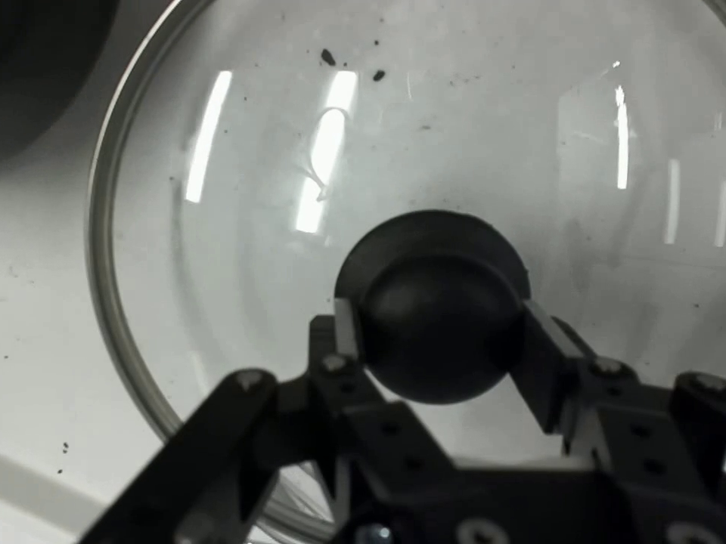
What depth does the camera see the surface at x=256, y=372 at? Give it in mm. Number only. 117
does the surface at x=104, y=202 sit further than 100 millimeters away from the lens yes
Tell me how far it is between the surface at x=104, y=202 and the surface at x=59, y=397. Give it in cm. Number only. 14.5
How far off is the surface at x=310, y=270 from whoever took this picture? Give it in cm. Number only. 25.1
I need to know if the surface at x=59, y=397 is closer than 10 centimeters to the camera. no
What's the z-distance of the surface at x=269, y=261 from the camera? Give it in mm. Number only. 252
